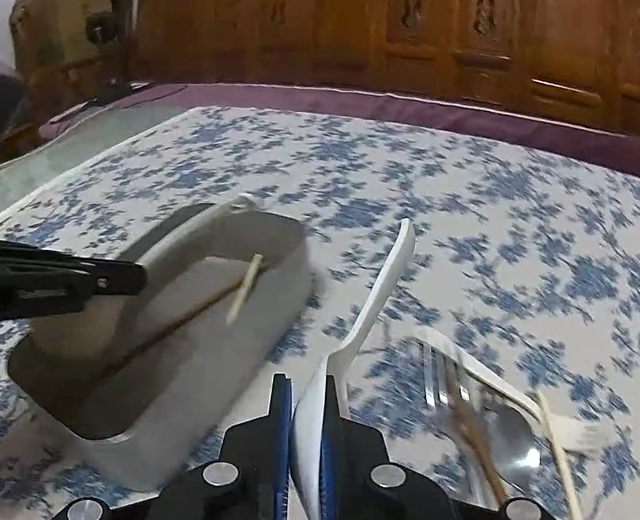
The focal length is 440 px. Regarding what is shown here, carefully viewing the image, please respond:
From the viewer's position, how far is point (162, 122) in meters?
0.76

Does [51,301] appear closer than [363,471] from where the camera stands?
No

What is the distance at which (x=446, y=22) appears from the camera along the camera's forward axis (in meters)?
1.09

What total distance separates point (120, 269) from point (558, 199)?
44.0 centimetres

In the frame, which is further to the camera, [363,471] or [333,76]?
[333,76]

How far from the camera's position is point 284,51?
1.39m

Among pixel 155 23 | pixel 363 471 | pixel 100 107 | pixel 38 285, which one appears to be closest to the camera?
pixel 363 471

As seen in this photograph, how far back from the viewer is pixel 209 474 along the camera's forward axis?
73 millimetres

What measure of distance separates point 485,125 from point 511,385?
869 mm

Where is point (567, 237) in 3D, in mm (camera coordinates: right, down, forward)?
(240, -24, 373)

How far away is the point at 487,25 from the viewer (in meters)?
1.04

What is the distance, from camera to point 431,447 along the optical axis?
0.711 ft

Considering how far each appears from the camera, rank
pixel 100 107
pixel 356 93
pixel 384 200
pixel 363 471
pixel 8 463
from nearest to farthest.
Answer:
pixel 363 471, pixel 8 463, pixel 384 200, pixel 356 93, pixel 100 107

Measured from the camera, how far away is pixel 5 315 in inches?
5.43

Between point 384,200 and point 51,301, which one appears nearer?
point 51,301

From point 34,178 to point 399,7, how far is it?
109.3 centimetres

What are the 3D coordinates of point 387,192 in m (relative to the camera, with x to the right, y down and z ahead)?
(0.071, -0.071, 0.455)

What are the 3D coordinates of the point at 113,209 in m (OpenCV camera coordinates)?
(-0.248, -0.064, 0.479)

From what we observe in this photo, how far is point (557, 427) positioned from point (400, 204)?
0.901ft

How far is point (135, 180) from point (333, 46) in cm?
99.5

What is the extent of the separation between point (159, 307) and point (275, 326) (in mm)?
106

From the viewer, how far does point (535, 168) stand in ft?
1.64

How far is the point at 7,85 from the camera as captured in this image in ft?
0.43
